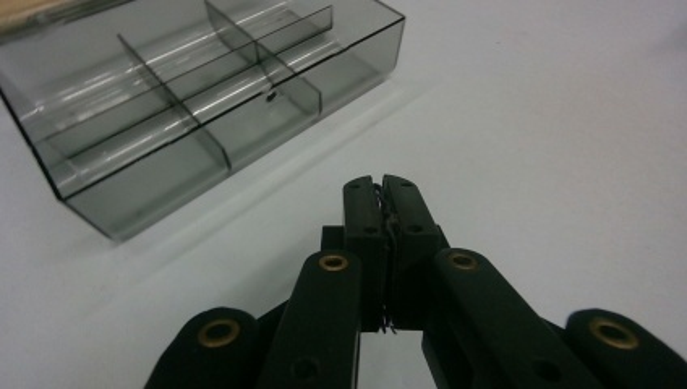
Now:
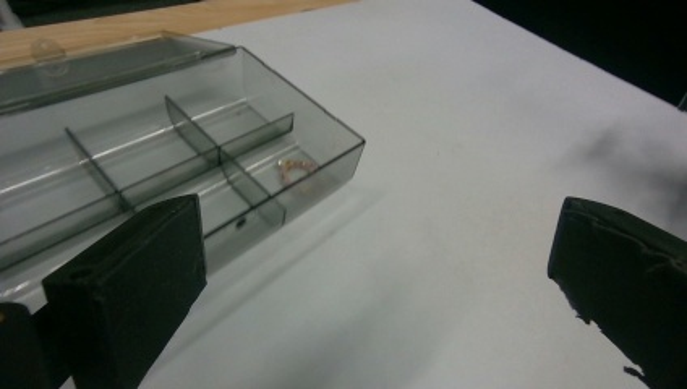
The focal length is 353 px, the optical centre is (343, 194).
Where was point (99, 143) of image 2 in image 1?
[153, 52]
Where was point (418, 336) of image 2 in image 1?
[464, 219]
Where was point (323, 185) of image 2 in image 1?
[361, 71]
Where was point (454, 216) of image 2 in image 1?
[514, 105]
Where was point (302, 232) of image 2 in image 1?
[342, 124]
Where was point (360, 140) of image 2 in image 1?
[399, 16]
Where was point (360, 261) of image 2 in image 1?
[403, 150]
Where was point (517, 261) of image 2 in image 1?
[590, 150]
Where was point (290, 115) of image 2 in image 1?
[329, 8]
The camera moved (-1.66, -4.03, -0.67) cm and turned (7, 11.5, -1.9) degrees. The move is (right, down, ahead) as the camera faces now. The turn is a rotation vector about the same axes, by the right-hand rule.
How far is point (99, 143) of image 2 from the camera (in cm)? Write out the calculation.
Same point in image 1: (153, 52)
Lens distortion: small
Corrected for the turn = (153, 52) rotated by (-7, -11.5, 1.9) degrees = (66, 76)
Parallax in y = 76 - 143 = -67 px
Pixels from centre = 76 - 194 = -118 px
Depth = (focal length · move down - pixels from centre · move ahead) / parallax = (353 · (-4.03) - (-118) · (-0.67)) / (-67) = (-1422.59 - 79.06) / (-67) = -1501.65 / (-67) = 22.4 cm
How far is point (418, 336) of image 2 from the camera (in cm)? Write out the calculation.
Same point in image 1: (464, 219)
Lens distortion: small
Corrected for the turn = (464, 219) rotated by (-7, -11.5, 1.9) degrees = (389, 264)
Parallax in y = 264 - 336 = -72 px
Pixels from centre = 264 - 194 = 70 px
Depth = (focal length · move down - pixels from centre · move ahead) / parallax = (353 · (-4.03) - 70 · (-0.67)) / (-72) = (-1422.59 - (-46.9)) / (-72) = -1375.69 / (-72) = 19.1 cm
